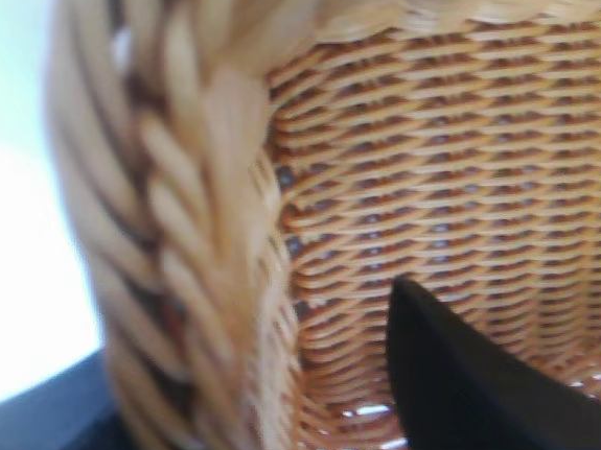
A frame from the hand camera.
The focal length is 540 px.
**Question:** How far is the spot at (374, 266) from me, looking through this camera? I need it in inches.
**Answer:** Around 6.3 inches.

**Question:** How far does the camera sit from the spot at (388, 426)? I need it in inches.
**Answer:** 7.1 inches, roughly.

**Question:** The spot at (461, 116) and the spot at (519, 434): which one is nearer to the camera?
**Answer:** It's the spot at (519, 434).

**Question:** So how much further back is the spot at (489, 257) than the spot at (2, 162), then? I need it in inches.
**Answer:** By about 1.2 inches.

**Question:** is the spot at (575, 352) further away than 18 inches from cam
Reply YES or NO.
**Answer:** NO

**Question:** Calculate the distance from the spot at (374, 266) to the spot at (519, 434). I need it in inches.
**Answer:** Roughly 3.9 inches in a straight line.

